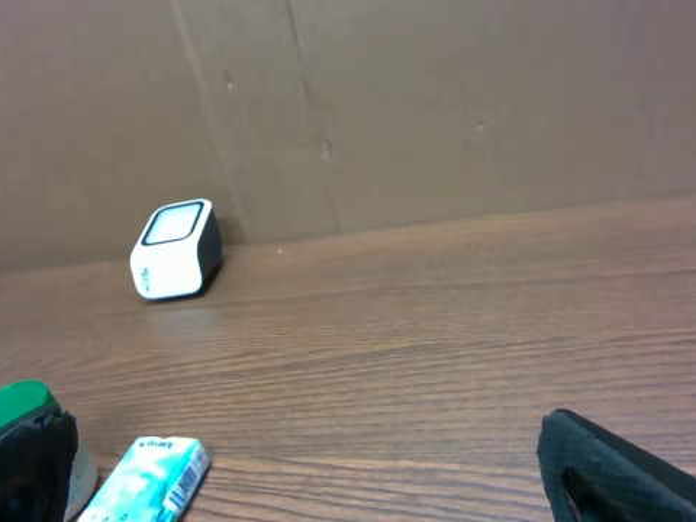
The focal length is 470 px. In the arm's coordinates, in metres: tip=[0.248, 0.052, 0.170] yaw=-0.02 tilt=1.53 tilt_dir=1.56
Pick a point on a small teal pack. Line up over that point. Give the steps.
Small teal pack: at (151, 485)
Going straight down, the gripper lands: below the image
Offset right in the image ≈ -0.145 m
Offset up in the image ≈ 0.129 m
Image right, in the arm's axes = (cos(yaw), sin(yaw)) = (cos(-0.02), sin(-0.02)) = (1.000, -0.020)
Image up, in the arm's axes = (-sin(yaw), cos(yaw)) = (0.020, 1.000)
Move = offset right × image right + offset up × image up = -0.145 × (1.000, -0.020) + 0.129 × (0.020, 1.000) = (-0.142, 0.132) m
Target = tip + move = (0.248, 0.052) + (-0.142, 0.132) = (0.106, 0.184) m
Length of the move = √((-0.142)² + 0.132²) = 0.194 m
Lined up before moving (within 0.02 m)? 0.194 ≥ 0.02, so no
